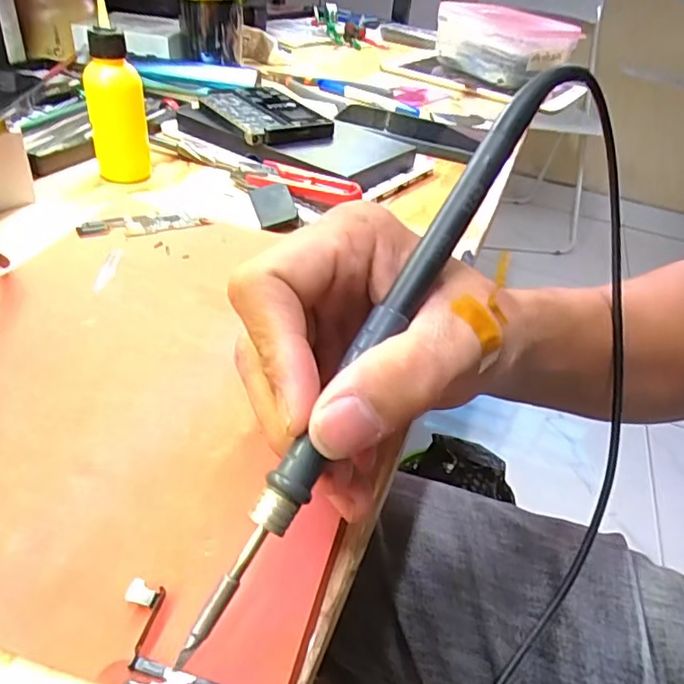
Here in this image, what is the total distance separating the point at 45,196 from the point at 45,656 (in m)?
0.300

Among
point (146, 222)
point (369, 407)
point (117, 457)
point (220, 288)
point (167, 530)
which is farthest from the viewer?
point (146, 222)

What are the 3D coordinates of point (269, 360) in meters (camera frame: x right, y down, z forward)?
(-0.020, 0.005, 0.156)

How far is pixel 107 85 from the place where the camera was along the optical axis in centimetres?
34.5

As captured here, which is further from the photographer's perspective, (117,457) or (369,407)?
(117,457)

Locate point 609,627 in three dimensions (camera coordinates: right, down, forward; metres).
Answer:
(0.168, 0.179, 0.347)

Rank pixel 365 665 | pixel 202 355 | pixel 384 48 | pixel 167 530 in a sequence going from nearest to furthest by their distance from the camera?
pixel 167 530
pixel 202 355
pixel 365 665
pixel 384 48

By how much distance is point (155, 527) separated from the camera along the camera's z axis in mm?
177

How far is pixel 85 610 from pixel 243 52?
2.160 feet

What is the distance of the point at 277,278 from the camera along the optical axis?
0.160m

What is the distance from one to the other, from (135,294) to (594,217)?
81.65 inches

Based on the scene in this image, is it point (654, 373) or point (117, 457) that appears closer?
point (117, 457)

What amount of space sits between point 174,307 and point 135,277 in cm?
3.3

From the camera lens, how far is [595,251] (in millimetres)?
1878

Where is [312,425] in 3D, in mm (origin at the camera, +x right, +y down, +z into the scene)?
(-8, 22, 148)

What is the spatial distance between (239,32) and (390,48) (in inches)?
12.25

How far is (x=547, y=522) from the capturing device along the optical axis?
409 mm

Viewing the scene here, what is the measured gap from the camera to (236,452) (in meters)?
0.205

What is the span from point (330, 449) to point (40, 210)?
300 mm

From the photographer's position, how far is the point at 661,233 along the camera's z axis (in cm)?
188.2

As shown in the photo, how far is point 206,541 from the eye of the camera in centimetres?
17.6

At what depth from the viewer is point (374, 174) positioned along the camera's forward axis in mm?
419

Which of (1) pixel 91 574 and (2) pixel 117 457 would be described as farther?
(2) pixel 117 457
